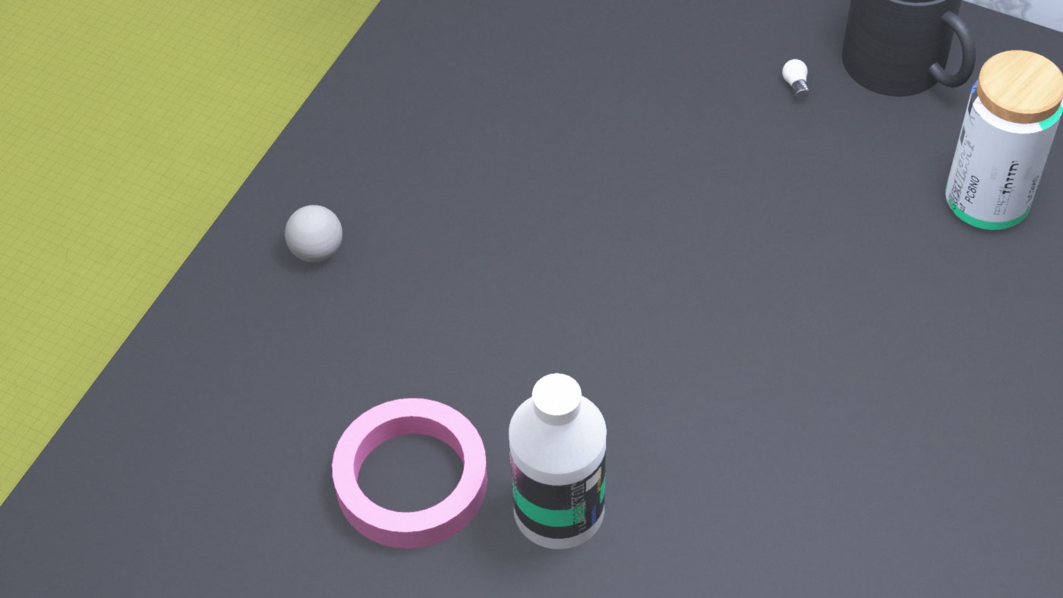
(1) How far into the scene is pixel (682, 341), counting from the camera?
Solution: 132 centimeters
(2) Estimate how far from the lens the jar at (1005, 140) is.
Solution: 128 centimeters
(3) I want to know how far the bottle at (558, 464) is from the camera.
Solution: 114 centimeters
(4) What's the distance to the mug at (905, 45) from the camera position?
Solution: 140 centimeters
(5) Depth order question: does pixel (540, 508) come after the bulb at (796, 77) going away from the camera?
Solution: nope
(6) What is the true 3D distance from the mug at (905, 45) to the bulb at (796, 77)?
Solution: 9 centimeters
